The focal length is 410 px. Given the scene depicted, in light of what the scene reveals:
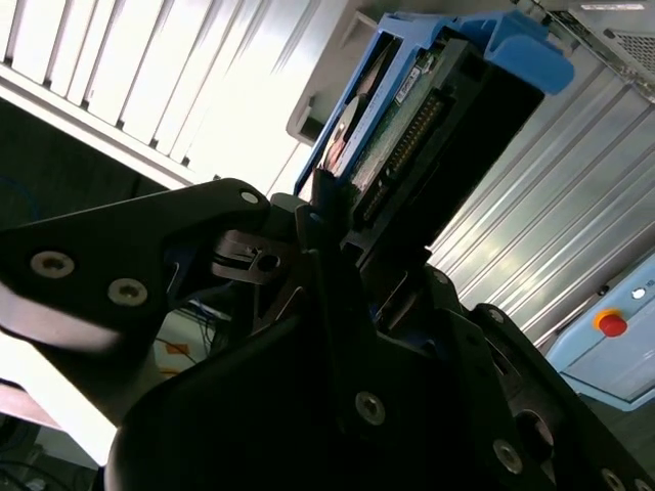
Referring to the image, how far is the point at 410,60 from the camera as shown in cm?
14.0

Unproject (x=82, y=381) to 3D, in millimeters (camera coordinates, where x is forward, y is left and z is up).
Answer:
(65, 40, -23)

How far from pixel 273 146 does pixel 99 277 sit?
15.95 inches

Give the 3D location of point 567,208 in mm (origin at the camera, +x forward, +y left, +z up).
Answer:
(493, -296, 43)

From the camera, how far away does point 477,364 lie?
88 millimetres

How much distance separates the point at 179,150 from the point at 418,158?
0.406 metres

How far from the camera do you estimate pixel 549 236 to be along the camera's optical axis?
1.683ft

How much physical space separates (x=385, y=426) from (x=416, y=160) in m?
0.075

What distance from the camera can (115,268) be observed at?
0.244 ft

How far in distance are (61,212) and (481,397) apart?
1.624 metres

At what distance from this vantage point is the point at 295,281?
0.102 metres

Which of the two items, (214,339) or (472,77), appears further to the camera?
(214,339)

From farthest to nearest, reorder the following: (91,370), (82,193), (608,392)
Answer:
(82,193) > (608,392) > (91,370)

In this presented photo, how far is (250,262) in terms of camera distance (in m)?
0.111

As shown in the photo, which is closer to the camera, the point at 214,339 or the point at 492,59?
the point at 492,59

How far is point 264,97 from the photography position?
0.433m

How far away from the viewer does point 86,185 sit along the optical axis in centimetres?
134.9

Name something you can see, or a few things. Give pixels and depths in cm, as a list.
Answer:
- disk (430,114): 11.0 cm
